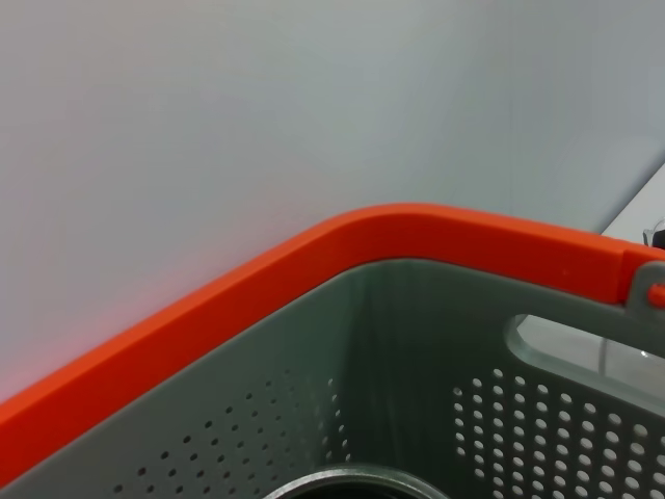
Question: How do the spot at (55, 17) and the spot at (410, 187) compare, which is closer to the camera?
Answer: The spot at (55, 17).

Question: Identify the one closer to the camera: the spot at (444, 66) or the spot at (183, 272).
Answer: The spot at (183, 272).

Question: I want to know how far the spot at (296, 462) is from the camera. No need to be exact.
Answer: Approx. 0.30 m.

Question: What's the z-distance of the spot at (77, 388) from the camera? No need to be exact.
Answer: Approx. 0.21 m.

Question: please estimate depth for the spot at (486, 222)
No need to be exact.
Answer: Approx. 0.25 m.

Question: distance from the spot at (444, 66) to the spot at (55, 17)? No need to be exact.
Answer: Approx. 0.21 m.

